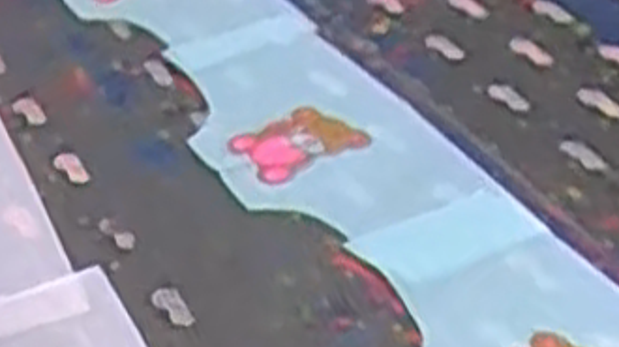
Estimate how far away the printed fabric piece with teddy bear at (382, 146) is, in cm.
85.9
